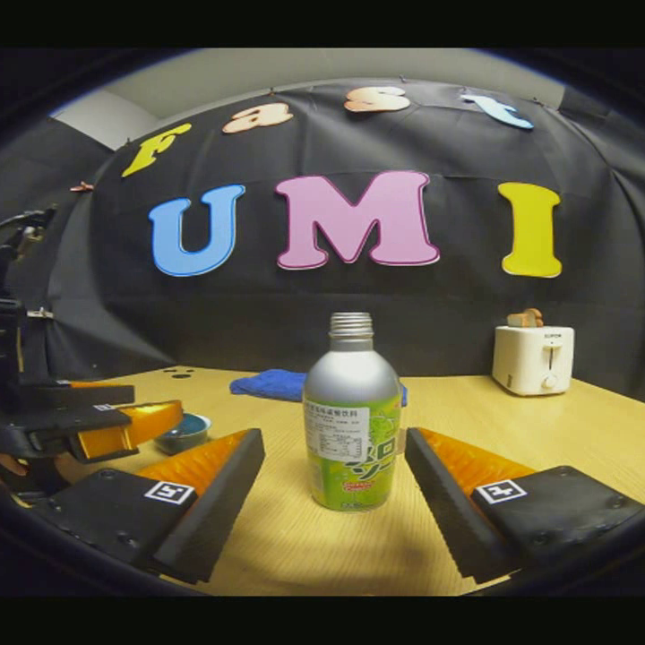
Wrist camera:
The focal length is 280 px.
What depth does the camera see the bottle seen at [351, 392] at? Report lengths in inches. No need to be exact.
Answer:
~6 in.
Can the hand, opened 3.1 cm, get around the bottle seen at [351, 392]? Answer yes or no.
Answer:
No.
